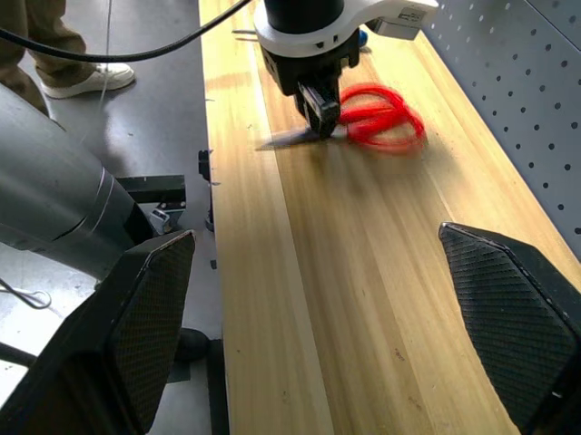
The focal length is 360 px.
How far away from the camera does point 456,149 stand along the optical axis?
0.341 meters

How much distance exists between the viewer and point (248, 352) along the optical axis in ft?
0.662

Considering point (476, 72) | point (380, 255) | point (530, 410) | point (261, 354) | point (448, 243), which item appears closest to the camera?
point (530, 410)

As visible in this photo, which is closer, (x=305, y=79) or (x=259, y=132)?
(x=305, y=79)

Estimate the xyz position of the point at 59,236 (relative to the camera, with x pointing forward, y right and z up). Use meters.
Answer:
(0.288, -0.184, -0.018)

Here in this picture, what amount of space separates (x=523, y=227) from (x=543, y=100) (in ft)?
0.394

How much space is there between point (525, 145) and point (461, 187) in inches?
3.49

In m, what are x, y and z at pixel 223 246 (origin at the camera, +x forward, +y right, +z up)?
(0.237, -0.040, -0.020)

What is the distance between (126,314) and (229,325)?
0.155 meters

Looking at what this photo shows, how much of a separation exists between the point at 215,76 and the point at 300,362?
0.266 m

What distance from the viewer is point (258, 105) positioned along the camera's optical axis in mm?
324

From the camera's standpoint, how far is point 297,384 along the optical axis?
19.7cm

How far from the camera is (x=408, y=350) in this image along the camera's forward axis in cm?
22.1

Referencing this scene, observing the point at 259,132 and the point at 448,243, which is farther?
the point at 259,132

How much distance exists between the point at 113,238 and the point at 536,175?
1.306 feet

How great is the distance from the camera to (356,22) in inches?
8.59

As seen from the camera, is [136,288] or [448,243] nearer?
[136,288]

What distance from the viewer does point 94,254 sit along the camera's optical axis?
0.327m

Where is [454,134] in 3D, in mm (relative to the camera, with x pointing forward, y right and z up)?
(354, 170, 81)

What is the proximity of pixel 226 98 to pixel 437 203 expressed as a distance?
20.6cm

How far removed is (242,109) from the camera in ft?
1.045

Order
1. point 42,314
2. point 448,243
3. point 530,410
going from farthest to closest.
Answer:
point 42,314 → point 448,243 → point 530,410

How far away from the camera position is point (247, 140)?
0.296 m
